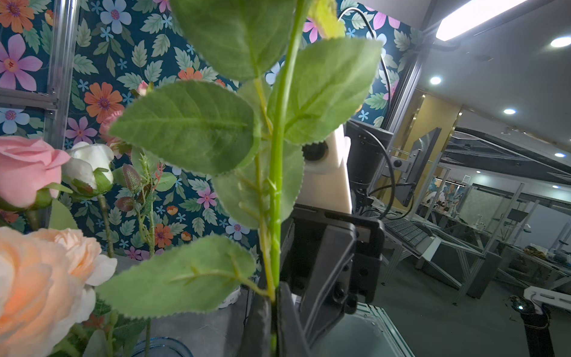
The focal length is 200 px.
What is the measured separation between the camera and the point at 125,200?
0.249m

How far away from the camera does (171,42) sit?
594 mm

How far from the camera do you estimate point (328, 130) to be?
7.8 cm

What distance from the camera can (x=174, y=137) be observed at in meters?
0.068

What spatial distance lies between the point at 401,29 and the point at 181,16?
793 millimetres

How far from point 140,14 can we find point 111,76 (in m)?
0.194

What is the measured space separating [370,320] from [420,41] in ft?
3.129

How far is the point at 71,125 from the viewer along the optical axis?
61.9 centimetres

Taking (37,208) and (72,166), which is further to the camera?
(72,166)

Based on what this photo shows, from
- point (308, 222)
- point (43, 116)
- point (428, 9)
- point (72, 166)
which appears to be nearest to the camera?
point (308, 222)

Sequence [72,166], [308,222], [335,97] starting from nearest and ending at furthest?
1. [335,97]
2. [308,222]
3. [72,166]

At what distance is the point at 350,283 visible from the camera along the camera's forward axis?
16.2 cm

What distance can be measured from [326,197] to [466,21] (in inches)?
24.64

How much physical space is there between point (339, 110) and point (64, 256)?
16.2cm

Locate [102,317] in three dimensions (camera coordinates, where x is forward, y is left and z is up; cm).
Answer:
(17.9, 17.0, -12.1)

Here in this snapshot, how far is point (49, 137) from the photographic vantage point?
58.9 centimetres

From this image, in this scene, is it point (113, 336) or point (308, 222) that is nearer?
point (308, 222)

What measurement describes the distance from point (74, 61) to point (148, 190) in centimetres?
65.0

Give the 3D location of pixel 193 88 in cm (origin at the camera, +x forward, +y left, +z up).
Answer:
(6.8, 3.2, 2.9)

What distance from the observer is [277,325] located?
0.231 ft

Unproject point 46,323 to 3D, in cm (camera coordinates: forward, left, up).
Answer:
(9.0, 11.3, -6.4)

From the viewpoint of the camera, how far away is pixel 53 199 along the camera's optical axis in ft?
0.563

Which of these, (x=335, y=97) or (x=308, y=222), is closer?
(x=335, y=97)
